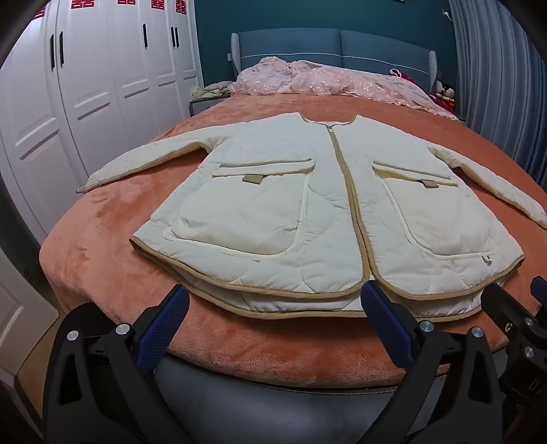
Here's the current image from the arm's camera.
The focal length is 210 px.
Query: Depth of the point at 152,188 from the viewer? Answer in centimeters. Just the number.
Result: 33
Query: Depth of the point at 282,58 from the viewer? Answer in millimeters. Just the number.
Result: 1385
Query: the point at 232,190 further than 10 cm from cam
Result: yes
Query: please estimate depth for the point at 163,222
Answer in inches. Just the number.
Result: 9
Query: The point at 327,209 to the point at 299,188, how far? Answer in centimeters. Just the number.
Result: 5
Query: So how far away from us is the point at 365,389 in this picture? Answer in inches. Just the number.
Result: 5
